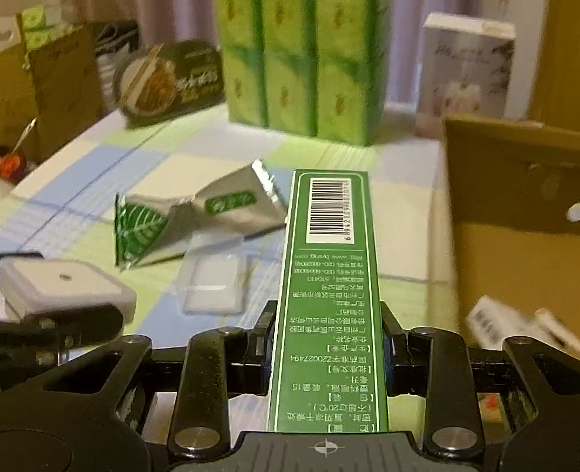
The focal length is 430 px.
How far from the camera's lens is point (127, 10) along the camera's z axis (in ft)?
5.358

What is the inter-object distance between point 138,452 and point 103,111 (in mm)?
1699

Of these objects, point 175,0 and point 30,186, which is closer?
point 30,186

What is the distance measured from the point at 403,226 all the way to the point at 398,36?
1.177m

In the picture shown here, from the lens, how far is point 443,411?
0.064 m

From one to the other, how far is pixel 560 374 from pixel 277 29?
0.599 m

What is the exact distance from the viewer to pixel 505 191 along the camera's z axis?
434 mm

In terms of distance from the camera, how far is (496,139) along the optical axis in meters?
0.401

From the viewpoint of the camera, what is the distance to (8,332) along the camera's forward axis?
0.133 metres

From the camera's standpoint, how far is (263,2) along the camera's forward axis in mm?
556

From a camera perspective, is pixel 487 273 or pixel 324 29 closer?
pixel 487 273

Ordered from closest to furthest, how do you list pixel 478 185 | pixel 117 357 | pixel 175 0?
pixel 117 357 < pixel 478 185 < pixel 175 0

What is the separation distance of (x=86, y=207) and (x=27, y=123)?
86.9cm

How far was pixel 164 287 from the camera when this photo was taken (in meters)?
0.416

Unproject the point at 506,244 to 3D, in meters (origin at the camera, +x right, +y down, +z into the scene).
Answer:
(0.234, 0.012, 0.438)

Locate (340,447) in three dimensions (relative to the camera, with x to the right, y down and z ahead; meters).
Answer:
(0.007, 0.030, 0.058)

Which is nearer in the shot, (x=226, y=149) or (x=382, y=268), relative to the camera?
(x=382, y=268)

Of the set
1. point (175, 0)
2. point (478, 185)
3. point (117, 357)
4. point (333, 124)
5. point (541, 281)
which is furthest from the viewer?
point (175, 0)

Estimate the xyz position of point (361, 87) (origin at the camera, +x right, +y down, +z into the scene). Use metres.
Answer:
(0.096, -0.202, 0.571)

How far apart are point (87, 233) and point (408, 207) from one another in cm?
38.4

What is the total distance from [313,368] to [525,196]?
1.369 ft

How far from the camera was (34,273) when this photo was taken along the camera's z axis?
0.639 ft

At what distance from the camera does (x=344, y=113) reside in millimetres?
606
